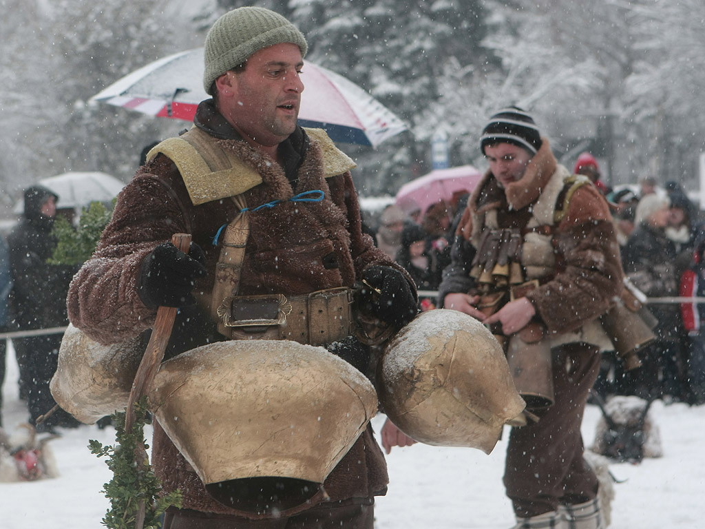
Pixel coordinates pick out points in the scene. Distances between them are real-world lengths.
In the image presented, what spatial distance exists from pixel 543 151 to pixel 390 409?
3.50 metres

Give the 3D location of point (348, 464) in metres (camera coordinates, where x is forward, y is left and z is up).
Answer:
(4.79, 0.01, -0.54)

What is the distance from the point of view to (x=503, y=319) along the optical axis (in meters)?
7.55

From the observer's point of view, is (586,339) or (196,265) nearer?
(196,265)

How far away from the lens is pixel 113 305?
13.3ft

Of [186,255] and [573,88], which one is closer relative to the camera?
[186,255]

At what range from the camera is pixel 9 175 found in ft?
222

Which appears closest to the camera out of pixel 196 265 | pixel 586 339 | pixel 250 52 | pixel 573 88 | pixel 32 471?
pixel 196 265

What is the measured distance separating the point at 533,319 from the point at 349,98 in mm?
4119

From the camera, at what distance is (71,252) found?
12945 mm

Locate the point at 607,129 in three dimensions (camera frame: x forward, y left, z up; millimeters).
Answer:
(66750, -9591, 5061)

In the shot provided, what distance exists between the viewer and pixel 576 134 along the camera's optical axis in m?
70.1

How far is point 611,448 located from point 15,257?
17.4 feet

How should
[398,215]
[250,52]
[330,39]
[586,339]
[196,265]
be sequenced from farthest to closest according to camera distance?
[330,39]
[398,215]
[586,339]
[250,52]
[196,265]

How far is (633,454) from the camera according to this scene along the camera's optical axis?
1216 centimetres

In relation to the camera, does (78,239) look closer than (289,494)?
No

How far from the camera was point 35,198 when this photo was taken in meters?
15.0

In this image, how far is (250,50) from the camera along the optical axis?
15.2 ft

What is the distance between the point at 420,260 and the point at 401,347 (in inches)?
441

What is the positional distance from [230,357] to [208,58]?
1.16 metres

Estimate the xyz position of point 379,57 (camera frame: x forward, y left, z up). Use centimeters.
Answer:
(4712, -70, 549)

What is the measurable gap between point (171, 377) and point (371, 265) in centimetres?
120

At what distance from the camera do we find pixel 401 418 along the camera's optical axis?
4574 millimetres
